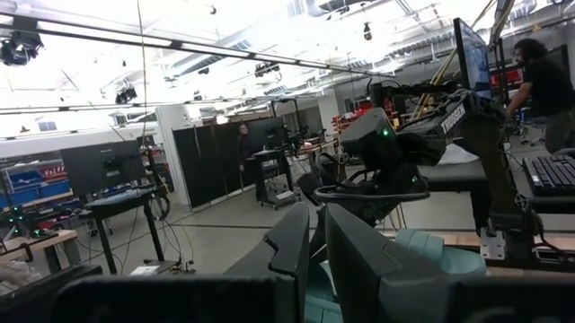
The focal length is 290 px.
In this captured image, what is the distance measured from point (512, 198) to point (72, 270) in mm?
2981

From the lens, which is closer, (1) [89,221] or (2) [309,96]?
(1) [89,221]

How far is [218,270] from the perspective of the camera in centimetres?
288.8

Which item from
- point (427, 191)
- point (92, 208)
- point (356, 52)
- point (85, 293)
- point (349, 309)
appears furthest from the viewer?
point (356, 52)

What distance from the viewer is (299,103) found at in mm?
5321

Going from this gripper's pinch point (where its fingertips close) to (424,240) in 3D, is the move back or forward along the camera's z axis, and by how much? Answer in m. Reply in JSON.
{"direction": "forward", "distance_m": 0.371}

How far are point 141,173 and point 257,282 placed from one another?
338.3cm

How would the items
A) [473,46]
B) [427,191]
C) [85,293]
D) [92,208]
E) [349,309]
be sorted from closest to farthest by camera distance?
[85,293] < [349,309] < [427,191] < [473,46] < [92,208]

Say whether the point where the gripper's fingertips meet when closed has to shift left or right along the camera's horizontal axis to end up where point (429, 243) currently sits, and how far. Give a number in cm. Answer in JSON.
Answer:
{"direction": "right", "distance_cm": 21.5}

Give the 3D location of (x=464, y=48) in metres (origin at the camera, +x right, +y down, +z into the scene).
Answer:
(0.513, -0.344, 0.850)

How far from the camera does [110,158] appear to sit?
2.818m

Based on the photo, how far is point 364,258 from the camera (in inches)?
2.55

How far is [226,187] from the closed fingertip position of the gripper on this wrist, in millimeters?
5766

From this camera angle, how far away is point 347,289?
0.253 ft

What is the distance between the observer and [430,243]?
0.469 metres

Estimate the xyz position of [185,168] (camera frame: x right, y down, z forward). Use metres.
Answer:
(-1.926, 0.070, 5.359)

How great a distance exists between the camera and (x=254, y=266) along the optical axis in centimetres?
6.2

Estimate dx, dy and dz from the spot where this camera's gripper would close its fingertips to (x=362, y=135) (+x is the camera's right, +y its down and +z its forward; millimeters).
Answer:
(80, -56, 254)

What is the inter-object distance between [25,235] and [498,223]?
3292mm

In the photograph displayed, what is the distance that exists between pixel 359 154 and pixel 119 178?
10.057 feet

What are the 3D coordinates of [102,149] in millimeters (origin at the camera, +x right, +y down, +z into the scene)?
(-1796, -145, 2770)

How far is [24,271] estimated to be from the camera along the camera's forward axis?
7.245 ft

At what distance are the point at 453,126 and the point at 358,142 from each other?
230 millimetres

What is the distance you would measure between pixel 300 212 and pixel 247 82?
216.48 inches

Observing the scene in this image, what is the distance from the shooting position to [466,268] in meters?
0.451

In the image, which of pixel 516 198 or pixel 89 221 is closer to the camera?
pixel 516 198
